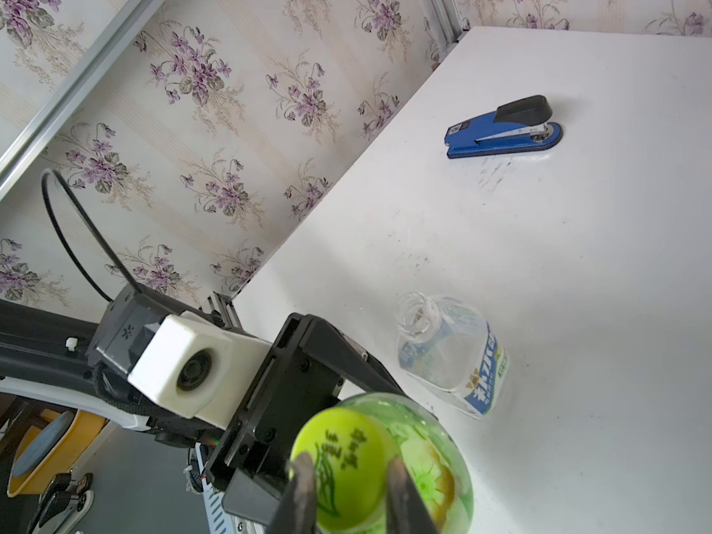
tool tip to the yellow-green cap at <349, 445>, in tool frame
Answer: 0.1cm to the right, 0.9cm up, 0.3cm forward
